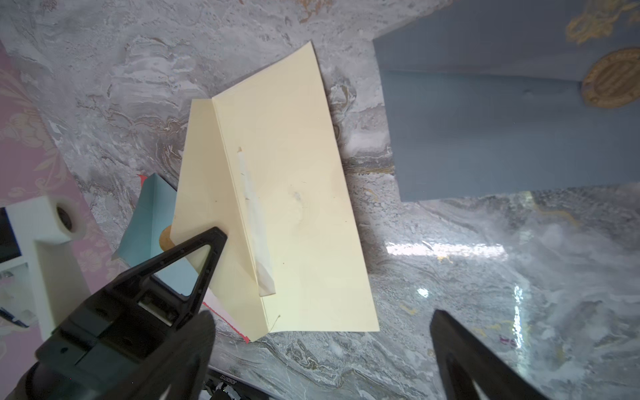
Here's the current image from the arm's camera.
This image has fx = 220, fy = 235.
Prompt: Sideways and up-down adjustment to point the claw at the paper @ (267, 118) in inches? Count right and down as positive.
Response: -2.0, -2.2

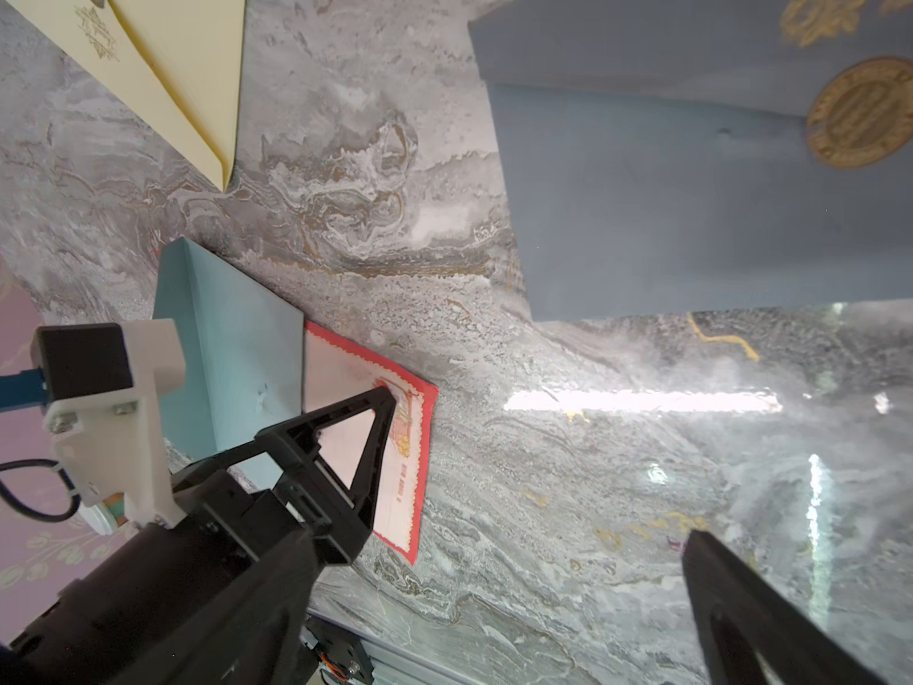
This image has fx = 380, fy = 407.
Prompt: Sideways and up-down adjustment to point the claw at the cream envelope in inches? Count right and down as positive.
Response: -7.3, -4.9

